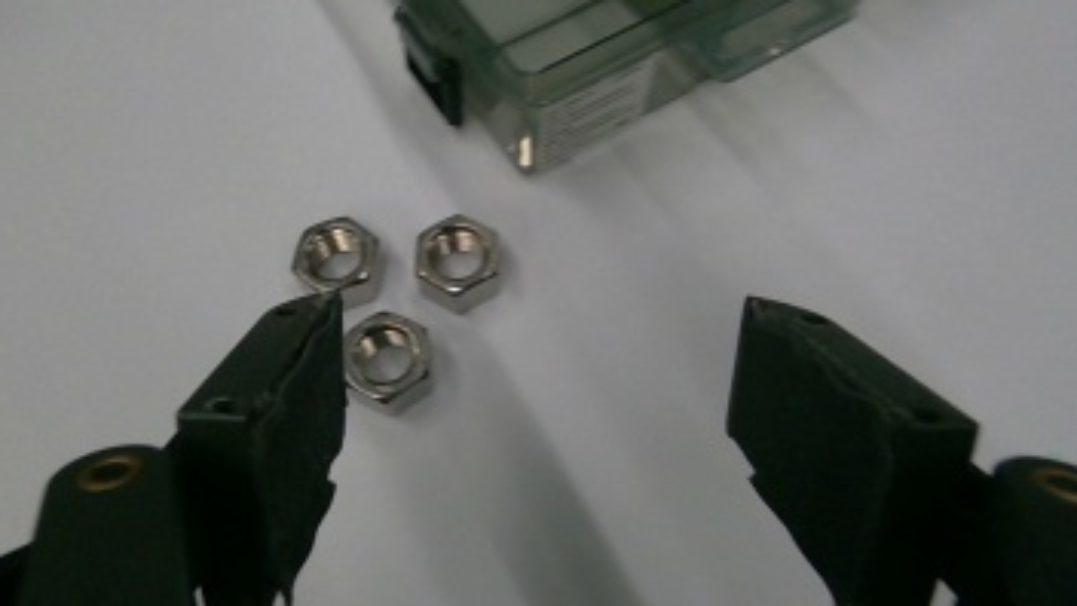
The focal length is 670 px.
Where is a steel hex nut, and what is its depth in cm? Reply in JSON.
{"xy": [387, 341], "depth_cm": 16.9}
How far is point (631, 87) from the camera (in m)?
0.173
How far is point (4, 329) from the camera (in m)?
0.180
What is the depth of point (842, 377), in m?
0.075
